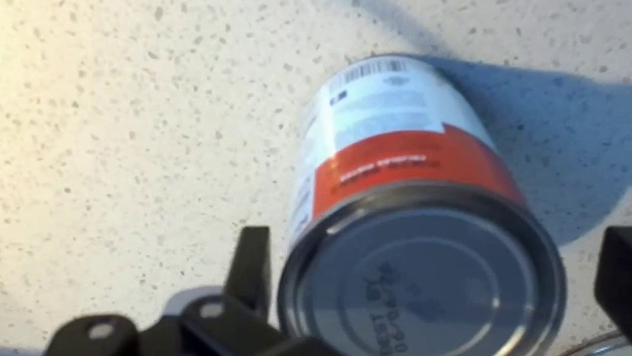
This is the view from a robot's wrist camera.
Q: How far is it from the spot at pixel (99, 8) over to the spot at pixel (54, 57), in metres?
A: 0.03 m
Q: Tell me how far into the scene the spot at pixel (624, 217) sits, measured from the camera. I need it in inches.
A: 11 in
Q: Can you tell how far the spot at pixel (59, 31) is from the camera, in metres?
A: 0.24 m
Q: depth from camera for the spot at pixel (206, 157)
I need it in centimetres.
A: 27 cm
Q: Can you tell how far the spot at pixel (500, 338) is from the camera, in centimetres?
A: 16 cm
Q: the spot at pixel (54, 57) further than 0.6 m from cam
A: No
